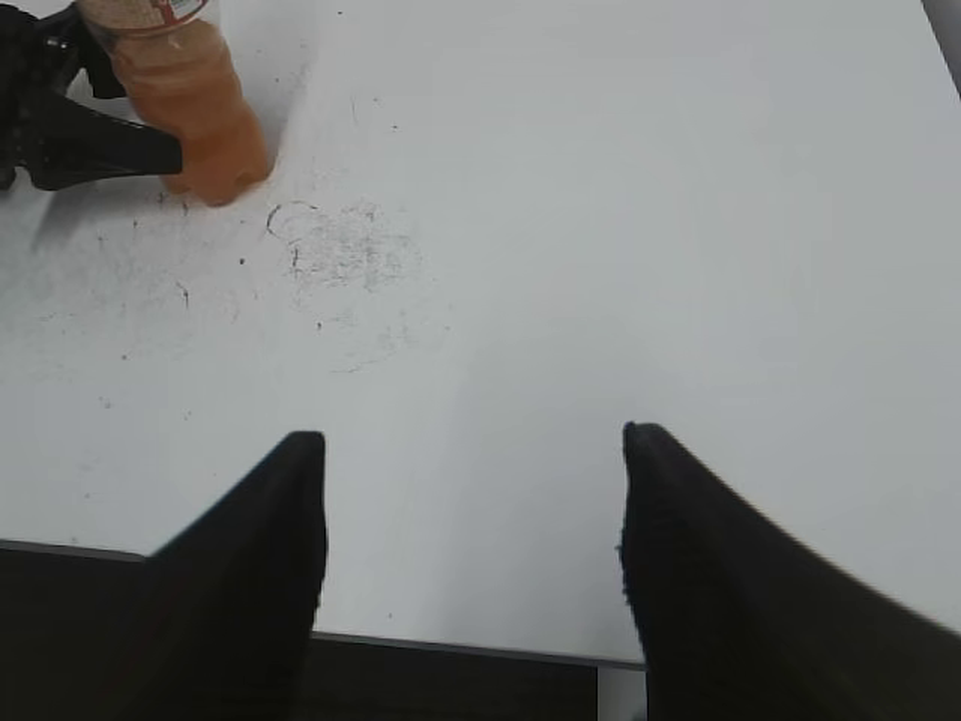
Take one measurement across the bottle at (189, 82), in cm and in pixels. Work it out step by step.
Real size ≈ 5.0 cm
Opposite edges: (135, 110), (232, 62)
Size in the image = √((232 − 135)² + (110 − 62)²) = 108 px
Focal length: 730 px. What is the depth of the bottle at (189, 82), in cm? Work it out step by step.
Depth = focal length × real size ÷ size in the image = 730 × 5.0 ÷ 108 = 33.8 cm
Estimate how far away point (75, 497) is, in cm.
33.0
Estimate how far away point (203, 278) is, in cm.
39.8
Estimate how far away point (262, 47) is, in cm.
50.5
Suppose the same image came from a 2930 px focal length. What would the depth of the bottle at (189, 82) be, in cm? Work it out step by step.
Depth = focal length × real size ÷ size in the image = 2930 × 5.0 ÷ 108 = 135.6 cm
